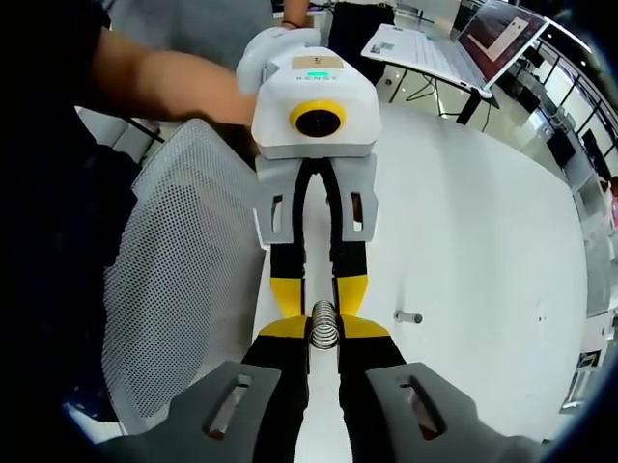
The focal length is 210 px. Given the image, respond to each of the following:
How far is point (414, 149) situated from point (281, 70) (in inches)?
13.88

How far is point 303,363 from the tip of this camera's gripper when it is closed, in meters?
0.06

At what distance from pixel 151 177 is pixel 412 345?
0.37 m

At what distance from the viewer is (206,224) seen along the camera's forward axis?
21.7cm

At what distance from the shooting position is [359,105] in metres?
0.09

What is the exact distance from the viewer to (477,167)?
0.34 metres

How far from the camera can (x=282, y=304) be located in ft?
0.43

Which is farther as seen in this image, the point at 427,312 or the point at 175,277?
the point at 427,312

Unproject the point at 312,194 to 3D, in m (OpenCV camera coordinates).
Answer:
(-0.007, -0.051, 0.311)

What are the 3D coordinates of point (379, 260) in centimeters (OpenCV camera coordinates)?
(8.6, 4.6, 27.2)

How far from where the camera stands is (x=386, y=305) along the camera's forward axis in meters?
0.25

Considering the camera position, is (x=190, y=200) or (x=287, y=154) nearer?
(x=287, y=154)

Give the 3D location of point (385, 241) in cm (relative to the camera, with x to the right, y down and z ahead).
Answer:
(9.9, 2.0, 28.2)

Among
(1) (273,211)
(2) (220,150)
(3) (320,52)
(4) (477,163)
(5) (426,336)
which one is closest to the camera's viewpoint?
(3) (320,52)

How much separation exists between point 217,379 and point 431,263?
0.984 ft

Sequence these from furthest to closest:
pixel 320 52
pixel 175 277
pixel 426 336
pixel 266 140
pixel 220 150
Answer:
1. pixel 426 336
2. pixel 220 150
3. pixel 175 277
4. pixel 266 140
5. pixel 320 52

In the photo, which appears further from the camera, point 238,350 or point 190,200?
point 238,350

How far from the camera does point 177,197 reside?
0.574 feet

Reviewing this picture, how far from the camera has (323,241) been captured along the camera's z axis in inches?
11.18

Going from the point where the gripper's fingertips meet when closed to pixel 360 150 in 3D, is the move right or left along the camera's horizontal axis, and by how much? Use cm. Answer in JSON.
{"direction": "right", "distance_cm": 2.5}

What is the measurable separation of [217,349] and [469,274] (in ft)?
1.31

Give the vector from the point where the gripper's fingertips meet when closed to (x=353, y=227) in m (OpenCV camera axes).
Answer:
(0.021, -0.062, 0.010)

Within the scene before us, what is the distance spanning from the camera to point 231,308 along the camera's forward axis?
25.4cm

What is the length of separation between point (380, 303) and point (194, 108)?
13.02 inches

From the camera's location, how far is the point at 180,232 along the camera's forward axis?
0.18 m

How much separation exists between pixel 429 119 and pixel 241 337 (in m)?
0.59

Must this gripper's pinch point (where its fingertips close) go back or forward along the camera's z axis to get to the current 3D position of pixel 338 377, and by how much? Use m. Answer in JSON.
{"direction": "forward", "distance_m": 0.088}
